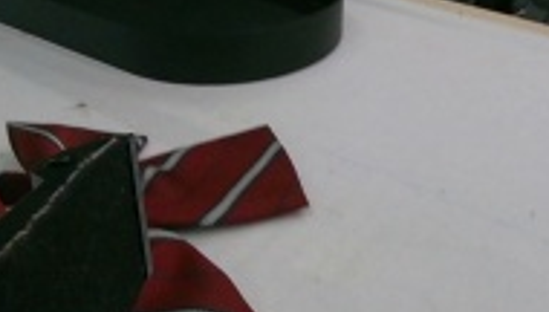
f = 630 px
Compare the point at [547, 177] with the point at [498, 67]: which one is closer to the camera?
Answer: The point at [547, 177].
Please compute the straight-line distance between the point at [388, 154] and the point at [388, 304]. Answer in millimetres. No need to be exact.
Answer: 93 millimetres.
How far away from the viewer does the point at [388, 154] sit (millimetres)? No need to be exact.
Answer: 286 millimetres.
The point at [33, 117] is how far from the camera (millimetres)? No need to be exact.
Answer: 328 millimetres.
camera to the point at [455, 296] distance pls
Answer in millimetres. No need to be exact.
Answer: 210 millimetres.
